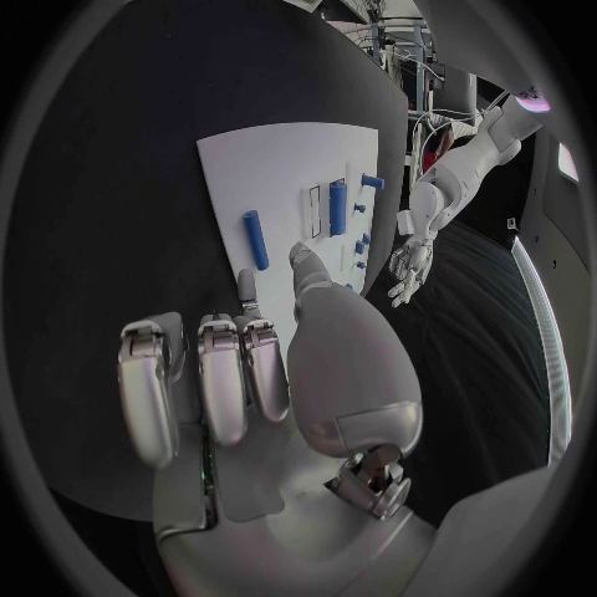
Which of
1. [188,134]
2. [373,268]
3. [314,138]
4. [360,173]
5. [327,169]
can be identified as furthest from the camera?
[373,268]

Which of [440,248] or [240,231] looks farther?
[440,248]

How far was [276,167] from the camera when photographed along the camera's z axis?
0.156 m

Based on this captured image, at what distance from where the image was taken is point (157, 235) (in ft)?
0.331

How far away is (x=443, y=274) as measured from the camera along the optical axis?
1018 mm

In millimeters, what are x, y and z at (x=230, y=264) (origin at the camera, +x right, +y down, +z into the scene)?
(-63, -27, 158)

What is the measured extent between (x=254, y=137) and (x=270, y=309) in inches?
6.44

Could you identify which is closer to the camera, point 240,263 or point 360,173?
point 240,263

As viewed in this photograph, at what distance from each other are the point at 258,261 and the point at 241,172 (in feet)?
0.241

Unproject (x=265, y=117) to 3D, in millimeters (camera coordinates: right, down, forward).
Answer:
(-28, -143, 126)

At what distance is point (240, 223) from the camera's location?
151 mm

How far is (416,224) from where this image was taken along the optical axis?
334mm

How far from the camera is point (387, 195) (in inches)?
17.79

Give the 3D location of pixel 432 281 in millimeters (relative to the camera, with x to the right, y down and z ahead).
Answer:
(1014, -98, 976)

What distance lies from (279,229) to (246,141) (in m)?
0.087

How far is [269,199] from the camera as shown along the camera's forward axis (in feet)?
0.541

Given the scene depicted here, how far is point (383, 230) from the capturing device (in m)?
0.526

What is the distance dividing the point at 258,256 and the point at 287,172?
8.5 cm

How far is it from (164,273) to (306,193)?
0.578ft

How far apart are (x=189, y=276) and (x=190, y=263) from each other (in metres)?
0.010

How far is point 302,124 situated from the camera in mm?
157

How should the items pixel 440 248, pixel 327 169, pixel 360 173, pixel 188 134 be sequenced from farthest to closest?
pixel 440 248, pixel 360 173, pixel 327 169, pixel 188 134

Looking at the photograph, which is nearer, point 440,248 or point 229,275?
point 229,275
